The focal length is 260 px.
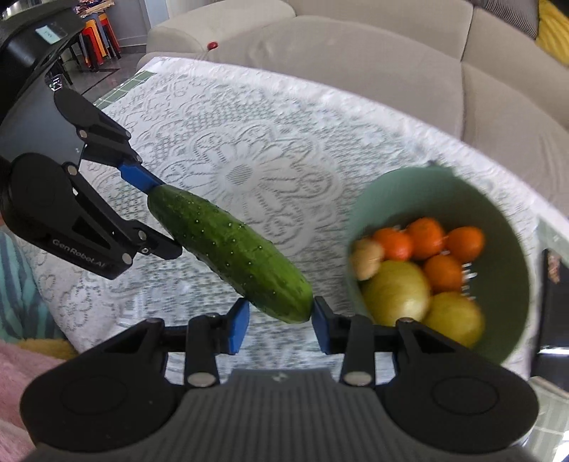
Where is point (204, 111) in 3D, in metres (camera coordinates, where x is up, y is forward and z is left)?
(0.227, 0.421, 0.133)

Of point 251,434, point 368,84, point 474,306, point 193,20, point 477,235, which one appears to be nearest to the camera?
point 251,434

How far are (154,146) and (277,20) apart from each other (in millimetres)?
864

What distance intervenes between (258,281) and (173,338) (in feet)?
0.188

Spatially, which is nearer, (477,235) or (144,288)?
(477,235)

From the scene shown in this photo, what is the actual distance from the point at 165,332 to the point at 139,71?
0.816 m

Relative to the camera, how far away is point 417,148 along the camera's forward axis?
1.192 ft

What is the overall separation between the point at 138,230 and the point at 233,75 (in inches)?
19.33

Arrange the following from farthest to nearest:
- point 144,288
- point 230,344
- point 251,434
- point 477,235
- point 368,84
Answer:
point 368,84 > point 144,288 > point 477,235 > point 230,344 > point 251,434

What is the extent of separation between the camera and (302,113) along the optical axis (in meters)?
0.404

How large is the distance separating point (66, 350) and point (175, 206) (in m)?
0.252

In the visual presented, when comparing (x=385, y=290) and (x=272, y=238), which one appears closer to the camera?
(x=385, y=290)

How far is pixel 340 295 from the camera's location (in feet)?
0.832

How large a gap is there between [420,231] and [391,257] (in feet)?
0.151

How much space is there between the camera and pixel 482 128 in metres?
0.427

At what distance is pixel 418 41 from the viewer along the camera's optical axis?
0.718 m

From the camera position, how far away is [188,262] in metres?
0.275

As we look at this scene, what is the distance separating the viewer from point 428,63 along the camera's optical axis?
572 millimetres

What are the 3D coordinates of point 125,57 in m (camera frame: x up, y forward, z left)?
(1.790, 1.825, 1.519)

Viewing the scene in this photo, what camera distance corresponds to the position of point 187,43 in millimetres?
640

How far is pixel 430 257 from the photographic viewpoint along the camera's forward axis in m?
0.243

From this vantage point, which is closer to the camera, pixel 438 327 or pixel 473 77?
pixel 438 327

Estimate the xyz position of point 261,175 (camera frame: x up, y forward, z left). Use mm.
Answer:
(82, 334, 23)
